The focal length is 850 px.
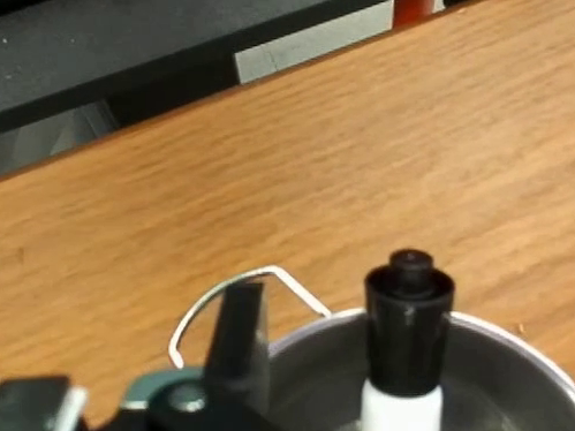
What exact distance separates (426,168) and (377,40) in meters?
0.05

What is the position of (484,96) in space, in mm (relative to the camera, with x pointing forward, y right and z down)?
(270, 64, -39)

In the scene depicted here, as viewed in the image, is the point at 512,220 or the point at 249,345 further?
the point at 512,220

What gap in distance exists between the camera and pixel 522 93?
0.27 meters

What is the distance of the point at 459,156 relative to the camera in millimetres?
265

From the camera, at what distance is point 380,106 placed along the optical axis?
271mm

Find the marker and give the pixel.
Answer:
(405, 422)

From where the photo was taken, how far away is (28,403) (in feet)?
0.36

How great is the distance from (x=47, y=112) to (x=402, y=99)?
124mm

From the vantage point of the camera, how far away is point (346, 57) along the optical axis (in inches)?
10.89

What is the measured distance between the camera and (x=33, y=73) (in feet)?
0.98

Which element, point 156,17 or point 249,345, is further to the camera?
point 156,17

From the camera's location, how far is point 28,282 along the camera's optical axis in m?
0.26

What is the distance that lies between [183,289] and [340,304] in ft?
0.15

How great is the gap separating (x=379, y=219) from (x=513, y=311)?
0.162ft

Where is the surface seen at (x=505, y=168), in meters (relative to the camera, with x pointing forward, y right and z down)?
(0.264, 0.069, -0.015)

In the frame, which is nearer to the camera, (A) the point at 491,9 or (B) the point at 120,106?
(A) the point at 491,9

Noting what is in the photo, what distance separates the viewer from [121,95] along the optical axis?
31.0cm
